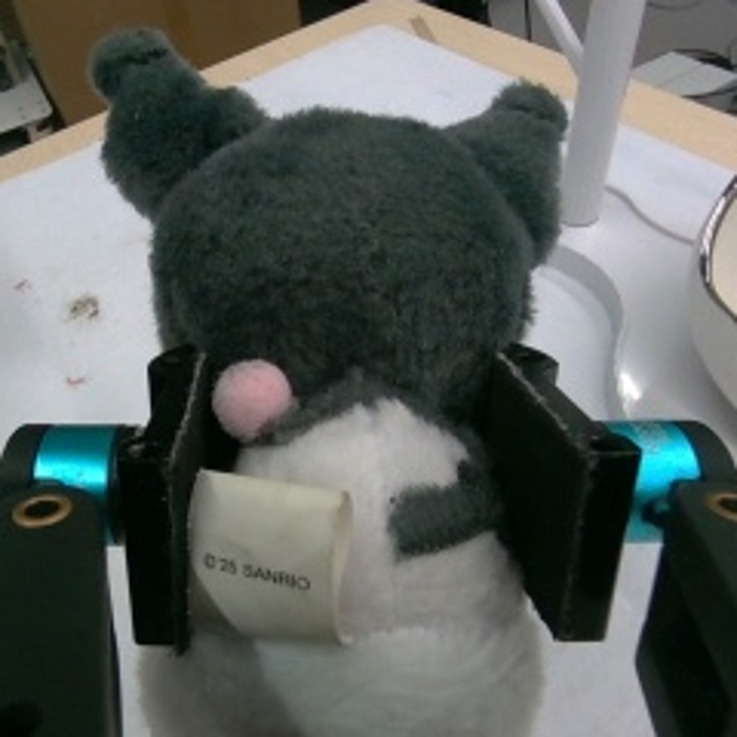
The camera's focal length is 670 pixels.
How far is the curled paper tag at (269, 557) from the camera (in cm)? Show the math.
Physical span ~ 1.8 cm
Edge pixels: (190, 555), (344, 559)
Apparent span = sqrt((344 - 190)**2 + (559 - 555)**2) = 154 px
Depth = focal length * physical span / apparent span = 670 * 1.8 / 154 = 7.8 cm
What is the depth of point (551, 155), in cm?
10.5
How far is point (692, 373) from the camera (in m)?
0.264
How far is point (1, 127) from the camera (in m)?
1.797
